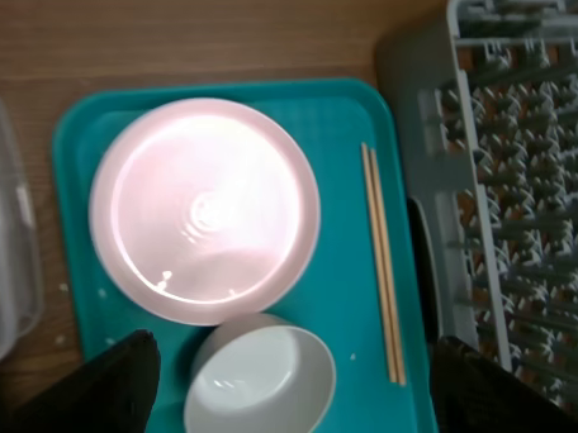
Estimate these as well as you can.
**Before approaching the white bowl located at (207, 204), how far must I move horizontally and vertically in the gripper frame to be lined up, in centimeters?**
To center the white bowl located at (207, 204) on the tool axis, the gripper moves 7.7 centimeters to the left and 8.3 centimeters down.

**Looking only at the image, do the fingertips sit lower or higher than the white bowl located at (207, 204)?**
In the image, the fingertips appear lower than the white bowl located at (207, 204).

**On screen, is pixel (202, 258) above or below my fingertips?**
Pixel (202, 258) appears above the fingertips in the 2D image.

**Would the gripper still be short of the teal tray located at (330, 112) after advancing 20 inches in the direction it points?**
nope

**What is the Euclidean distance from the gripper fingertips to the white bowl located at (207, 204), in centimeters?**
The fingertips are 27.5 centimeters from the white bowl located at (207, 204).

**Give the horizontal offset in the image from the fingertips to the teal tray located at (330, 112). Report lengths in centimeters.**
Approximately 3.3 centimeters to the right.

